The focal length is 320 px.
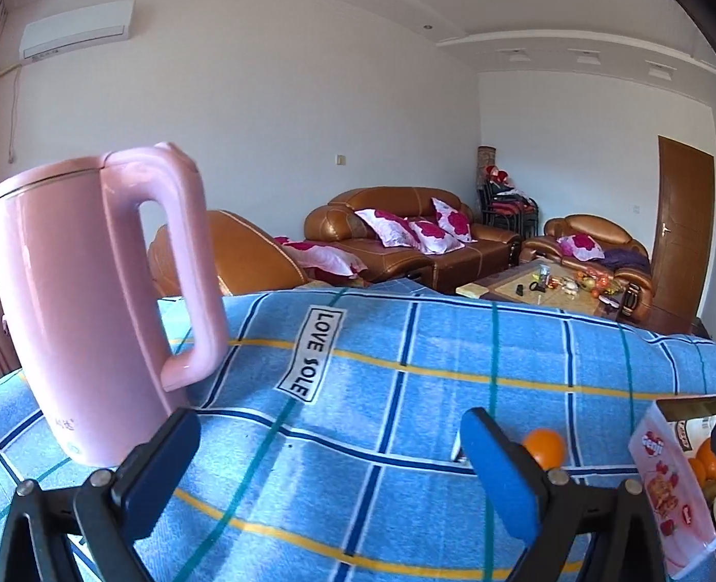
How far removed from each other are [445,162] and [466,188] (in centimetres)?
58.1

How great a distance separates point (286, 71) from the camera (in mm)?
2005

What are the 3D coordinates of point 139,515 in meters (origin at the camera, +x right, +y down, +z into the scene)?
(-0.054, 0.056, 0.049)

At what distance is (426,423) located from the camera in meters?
0.217

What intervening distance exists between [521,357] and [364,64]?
314.0cm

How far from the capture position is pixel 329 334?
10.95 inches

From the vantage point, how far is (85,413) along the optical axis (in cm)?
14.0

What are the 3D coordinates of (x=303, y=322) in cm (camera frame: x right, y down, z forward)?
(-5.1, 2.9, 28.7)

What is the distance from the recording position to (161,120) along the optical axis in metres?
1.520

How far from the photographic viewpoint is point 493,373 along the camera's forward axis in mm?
242

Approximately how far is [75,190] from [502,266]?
126.19 inches

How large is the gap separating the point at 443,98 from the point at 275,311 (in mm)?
4018

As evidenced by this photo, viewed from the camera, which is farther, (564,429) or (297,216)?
(297,216)

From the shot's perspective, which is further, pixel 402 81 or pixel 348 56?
pixel 402 81

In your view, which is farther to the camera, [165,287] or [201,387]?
[165,287]

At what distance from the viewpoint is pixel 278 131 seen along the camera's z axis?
2124 millimetres

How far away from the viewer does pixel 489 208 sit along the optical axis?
364.2 centimetres
